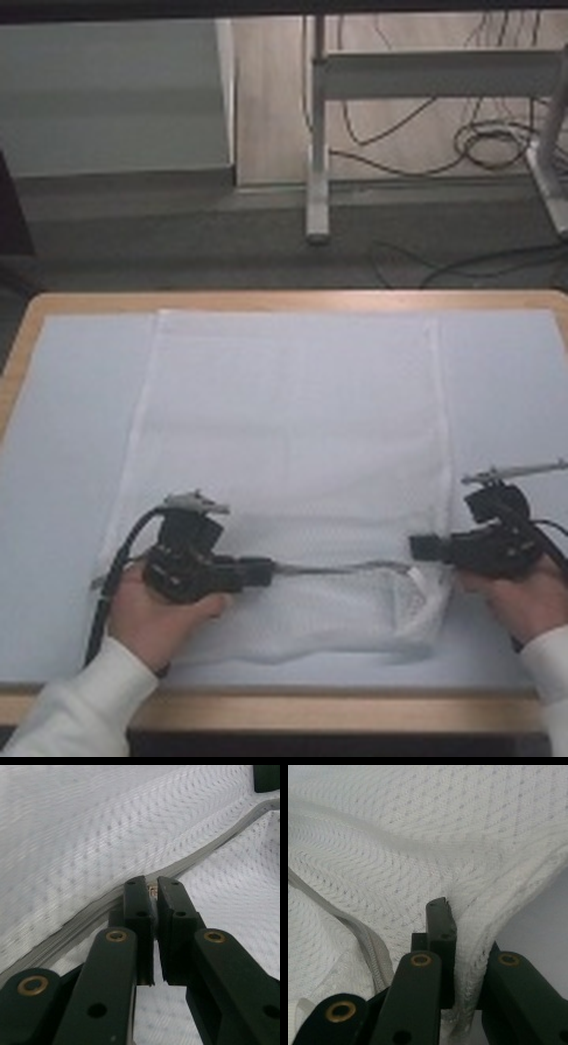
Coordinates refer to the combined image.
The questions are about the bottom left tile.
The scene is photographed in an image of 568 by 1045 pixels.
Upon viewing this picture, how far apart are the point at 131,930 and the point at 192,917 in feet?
0.067

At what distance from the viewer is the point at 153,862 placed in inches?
5.58

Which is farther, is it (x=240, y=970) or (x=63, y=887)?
(x=63, y=887)

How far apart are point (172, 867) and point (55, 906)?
7.4cm

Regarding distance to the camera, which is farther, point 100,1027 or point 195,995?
point 195,995

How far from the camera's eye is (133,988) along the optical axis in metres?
0.062

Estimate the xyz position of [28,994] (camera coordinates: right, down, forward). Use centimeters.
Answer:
(-2.5, 2.0, 5.6)

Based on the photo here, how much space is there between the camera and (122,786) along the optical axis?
0.147m

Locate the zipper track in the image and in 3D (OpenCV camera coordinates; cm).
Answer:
(232,832), at (6.8, -5.3, 18.6)

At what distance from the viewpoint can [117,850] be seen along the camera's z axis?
13.6 cm

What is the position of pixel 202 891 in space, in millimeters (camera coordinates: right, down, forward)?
(38, -8, 157)

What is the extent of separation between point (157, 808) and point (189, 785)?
1.47 inches

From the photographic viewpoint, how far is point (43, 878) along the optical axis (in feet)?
0.373

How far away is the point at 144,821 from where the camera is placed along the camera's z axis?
0.489ft

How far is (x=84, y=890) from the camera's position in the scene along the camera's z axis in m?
0.110

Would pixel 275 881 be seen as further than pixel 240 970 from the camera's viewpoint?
Yes

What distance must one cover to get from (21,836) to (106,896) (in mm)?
46

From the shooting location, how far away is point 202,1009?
0.239ft
